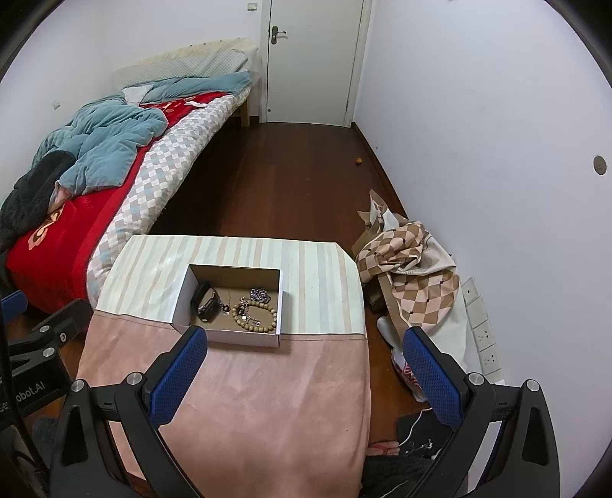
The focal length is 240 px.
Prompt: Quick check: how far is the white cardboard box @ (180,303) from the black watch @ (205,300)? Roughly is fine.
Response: 7 cm

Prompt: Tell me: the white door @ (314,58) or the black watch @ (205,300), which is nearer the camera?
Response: the black watch

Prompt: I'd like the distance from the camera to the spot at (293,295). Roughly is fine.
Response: 45 cm

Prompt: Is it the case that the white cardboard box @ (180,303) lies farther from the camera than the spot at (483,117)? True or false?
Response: false

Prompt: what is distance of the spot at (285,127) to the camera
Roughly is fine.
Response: 200 cm

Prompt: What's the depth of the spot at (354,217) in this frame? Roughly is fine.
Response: 128 cm

